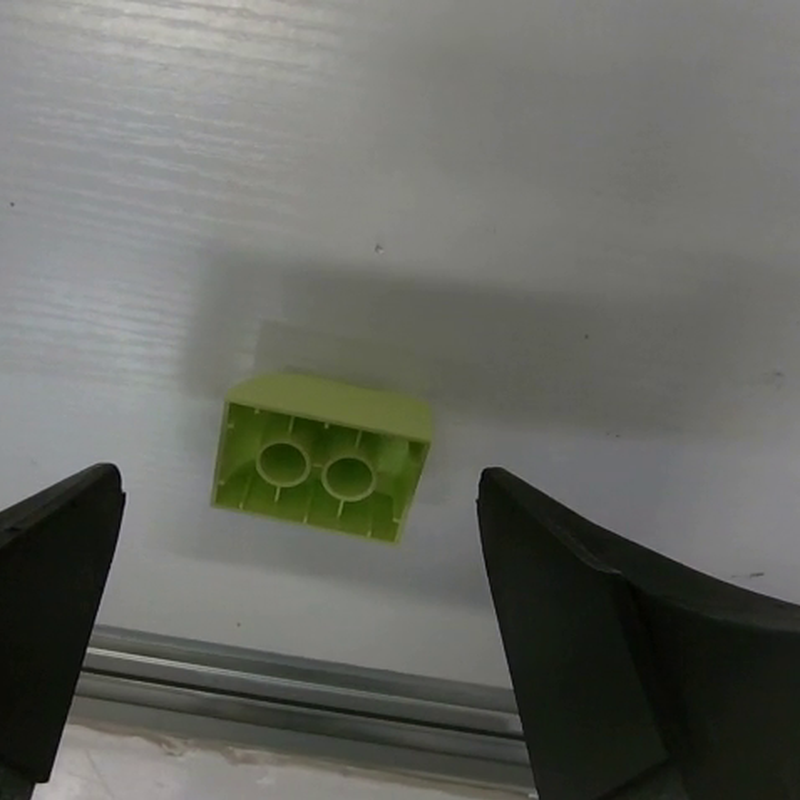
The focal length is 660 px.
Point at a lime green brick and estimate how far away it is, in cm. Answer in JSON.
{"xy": [320, 452], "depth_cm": 15.5}
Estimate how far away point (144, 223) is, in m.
0.15
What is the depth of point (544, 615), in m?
0.10
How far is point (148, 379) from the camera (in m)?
0.17
